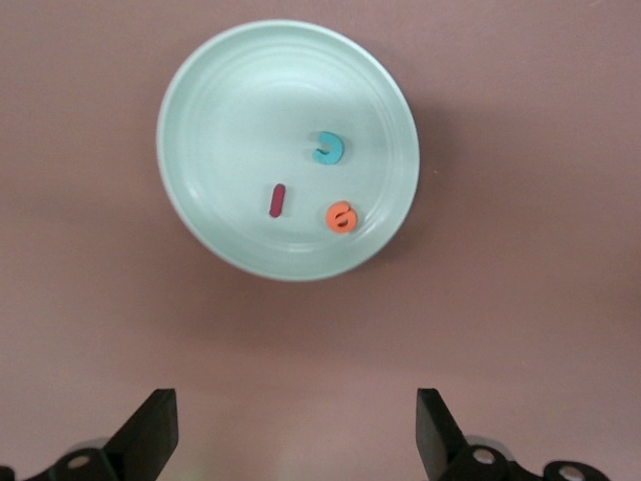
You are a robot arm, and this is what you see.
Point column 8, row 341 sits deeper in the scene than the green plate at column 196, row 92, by 15.1 centimetres.
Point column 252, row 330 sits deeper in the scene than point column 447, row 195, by 7.9 centimetres.
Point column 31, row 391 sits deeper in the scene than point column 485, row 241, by 13.4 centimetres.
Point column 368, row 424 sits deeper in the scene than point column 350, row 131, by 14.6 centimetres.
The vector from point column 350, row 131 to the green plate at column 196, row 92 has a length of 11.7 centimetres.
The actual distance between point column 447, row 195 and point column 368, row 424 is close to 27.9 centimetres.
